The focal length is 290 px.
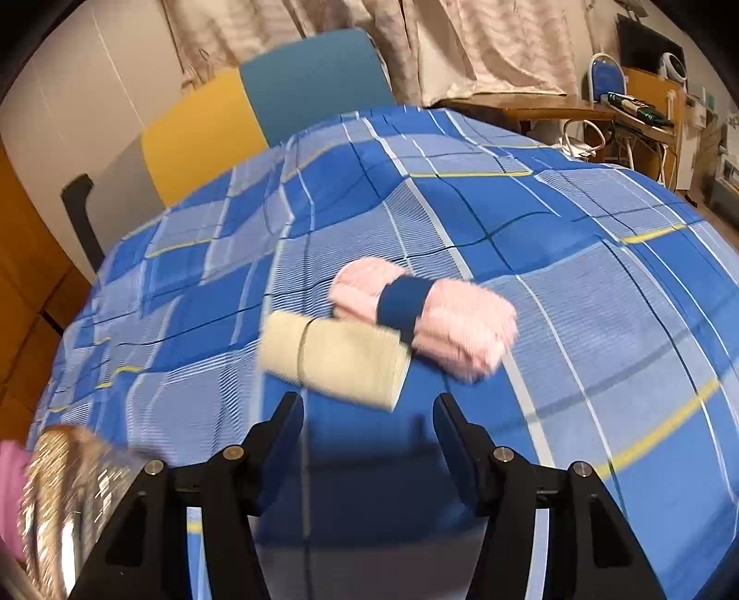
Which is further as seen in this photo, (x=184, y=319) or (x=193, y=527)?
(x=184, y=319)

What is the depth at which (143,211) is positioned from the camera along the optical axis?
2.150 ft

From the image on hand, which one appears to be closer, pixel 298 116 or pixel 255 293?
pixel 255 293

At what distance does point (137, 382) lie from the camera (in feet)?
0.762

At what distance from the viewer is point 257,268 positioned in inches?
12.03

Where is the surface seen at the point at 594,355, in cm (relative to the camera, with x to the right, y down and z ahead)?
(14.6, 2.1, 13.8)

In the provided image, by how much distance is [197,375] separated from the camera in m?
0.225

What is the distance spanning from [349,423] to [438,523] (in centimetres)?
8.0

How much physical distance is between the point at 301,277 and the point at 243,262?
148 millimetres

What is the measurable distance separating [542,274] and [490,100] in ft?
2.399

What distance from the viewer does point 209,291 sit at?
1.022 feet

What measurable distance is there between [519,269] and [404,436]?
15.5cm

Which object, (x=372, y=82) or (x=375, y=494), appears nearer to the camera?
(x=375, y=494)

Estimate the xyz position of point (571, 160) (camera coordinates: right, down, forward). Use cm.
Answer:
(31.8, -25.3, 30.2)

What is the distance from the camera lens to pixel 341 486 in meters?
0.141

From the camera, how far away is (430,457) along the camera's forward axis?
0.140 m

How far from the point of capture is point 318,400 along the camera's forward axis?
7.16 inches

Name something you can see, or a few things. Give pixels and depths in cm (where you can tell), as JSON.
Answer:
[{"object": "fluffy pink rolled towel", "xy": [462, 332], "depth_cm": 14.5}, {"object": "glittery gold box", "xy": [69, 498]}]
